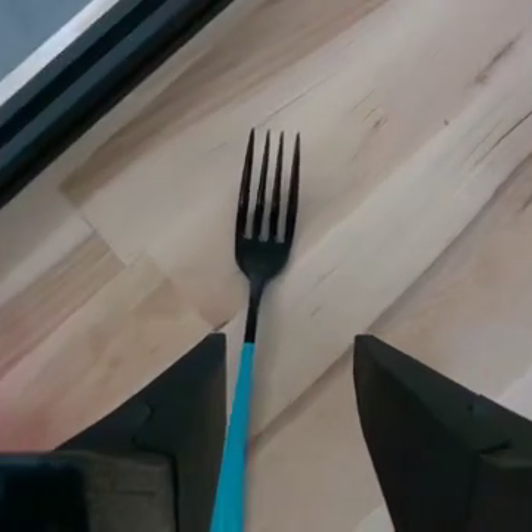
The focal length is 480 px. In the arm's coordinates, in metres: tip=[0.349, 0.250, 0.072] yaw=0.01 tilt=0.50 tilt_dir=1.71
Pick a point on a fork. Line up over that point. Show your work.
Fork: pixel (262, 241)
Going straight down, the gripper lands at: (288, 348)
Error right in the picture ≈ -0.010 m
Error up in the picture ≈ 0.040 m
Picture right, in the arm's axes = (cos(yaw), sin(yaw)) = (cos(0.01), sin(0.01)) = (1.000, 0.010)
Picture up, in the arm's axes = (-sin(yaw), cos(yaw)) = (-0.010, 1.000)
Move = error right * picture right + error up * picture up = -0.010 * (1.000, 0.010) + 0.040 * (-0.010, 1.000) = (-0.010, 0.040) m
Goal = tip + move = (0.349, 0.250) + (-0.010, 0.040) = (0.339, 0.290) m
Length of the move = sqrt((-0.010)^2 + 0.040^2) = 0.041 m
Lined up before moving (within 0.02 m)? 0.041 >= 0.02, so no
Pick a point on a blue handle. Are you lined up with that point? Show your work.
Blue handle: pixel (232, 481)
Going straight down, the gripper lands at: (288, 348)
Error right in the picture ≈ -0.021 m
Error up in the picture ≈ -0.049 m
Picture right, in the arm's axes = (cos(yaw), sin(yaw)) = (cos(0.01), sin(0.01)) = (1.000, 0.010)
Picture up, in the arm's axes = (-sin(yaw), cos(yaw)) = (-0.010, 1.000)
Move = error right * picture right + error up * picture up = -0.021 * (1.000, 0.010) + (-0.049) * (-0.010, 1.000) = (-0.021, -0.049) m
Goal = tip + move = (0.349, 0.250) + (-0.021, -0.049) = (0.328, 0.201) m
Length of the move = sqrt((-0.021)^2 + (-0.049)^2) = 0.053 m
Lined up (within 0.02 m)? 0.053 >= 0.02, so no
